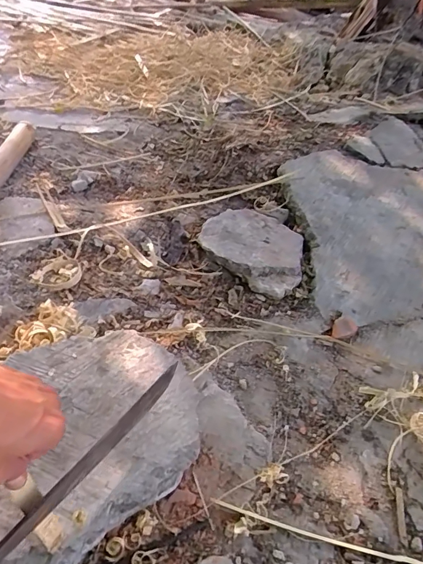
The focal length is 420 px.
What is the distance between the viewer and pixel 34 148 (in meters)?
1.089

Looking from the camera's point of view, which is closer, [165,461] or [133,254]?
[165,461]

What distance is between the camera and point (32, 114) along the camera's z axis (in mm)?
1260

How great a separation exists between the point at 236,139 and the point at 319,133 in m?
0.234

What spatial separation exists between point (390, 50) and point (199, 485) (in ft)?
4.352

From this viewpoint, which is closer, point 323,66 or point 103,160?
point 103,160

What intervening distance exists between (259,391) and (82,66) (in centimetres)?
150.0

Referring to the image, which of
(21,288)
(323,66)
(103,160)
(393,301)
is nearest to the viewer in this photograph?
(21,288)

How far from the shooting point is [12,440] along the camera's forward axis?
0.303 m

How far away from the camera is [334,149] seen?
3.444 feet

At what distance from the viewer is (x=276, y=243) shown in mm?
827

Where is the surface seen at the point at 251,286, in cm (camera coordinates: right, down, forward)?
(7.1, 0.8, 74.9)

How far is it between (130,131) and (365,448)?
1.032 m

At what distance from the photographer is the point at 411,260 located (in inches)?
34.32

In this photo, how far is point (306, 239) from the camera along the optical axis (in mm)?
856

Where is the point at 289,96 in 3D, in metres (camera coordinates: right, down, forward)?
(0.249, -0.593, 1.355)

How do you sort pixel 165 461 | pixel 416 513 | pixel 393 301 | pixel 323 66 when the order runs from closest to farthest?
pixel 165 461
pixel 416 513
pixel 393 301
pixel 323 66

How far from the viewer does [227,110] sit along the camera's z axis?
129.8 centimetres

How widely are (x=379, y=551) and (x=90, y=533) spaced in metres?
0.333

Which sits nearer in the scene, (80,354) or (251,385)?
(80,354)

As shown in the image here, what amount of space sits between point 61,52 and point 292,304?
62.07 inches

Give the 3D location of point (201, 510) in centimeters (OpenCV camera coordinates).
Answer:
(-1.2, 26.8, 49.7)

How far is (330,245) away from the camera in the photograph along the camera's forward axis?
2.769ft
